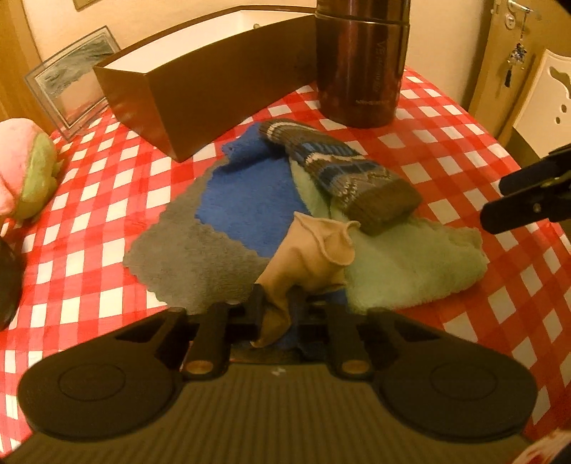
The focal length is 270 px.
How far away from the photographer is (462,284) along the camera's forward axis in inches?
6.42

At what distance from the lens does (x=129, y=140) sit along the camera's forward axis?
340 mm

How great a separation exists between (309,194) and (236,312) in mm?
121

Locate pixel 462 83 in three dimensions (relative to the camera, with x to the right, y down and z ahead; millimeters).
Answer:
(671, -523, 695)

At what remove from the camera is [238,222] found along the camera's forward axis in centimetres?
22.0

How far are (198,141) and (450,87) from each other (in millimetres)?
905

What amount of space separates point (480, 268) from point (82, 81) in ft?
2.182

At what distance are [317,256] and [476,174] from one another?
255 millimetres

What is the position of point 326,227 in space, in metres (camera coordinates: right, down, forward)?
(0.026, 0.000, 0.143)

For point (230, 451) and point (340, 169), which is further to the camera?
point (340, 169)

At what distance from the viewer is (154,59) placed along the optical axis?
0.378 m

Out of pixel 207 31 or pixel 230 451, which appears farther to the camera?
pixel 207 31

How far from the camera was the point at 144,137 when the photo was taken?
12.96 inches

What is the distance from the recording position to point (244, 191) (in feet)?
0.788

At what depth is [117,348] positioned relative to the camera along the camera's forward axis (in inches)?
2.27

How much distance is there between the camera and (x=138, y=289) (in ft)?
0.662

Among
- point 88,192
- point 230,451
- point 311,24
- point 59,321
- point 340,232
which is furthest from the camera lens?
point 311,24
